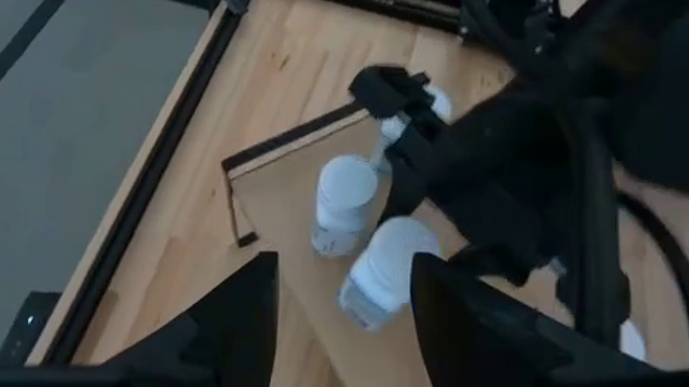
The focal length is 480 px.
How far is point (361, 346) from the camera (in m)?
0.349
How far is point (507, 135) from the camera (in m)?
0.205
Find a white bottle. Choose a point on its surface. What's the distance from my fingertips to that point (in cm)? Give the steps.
Where the fingertips would meet: at (354, 278), depth ≈ 11.0 cm
White bottle: at (346, 188), depth ≈ 31.4 cm
Ahead = object depth − fingertip depth = 31.4 − 11.0 = 20.4 cm
Right of the fingertips ≈ 1.4 cm
Down from the fingertips ≈ -2.4 cm
Total distance = √(ahead² + right² + down²) = √(20.4² + 1.4² + (-2.4)²) = 20.6 cm
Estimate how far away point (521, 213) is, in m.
0.196
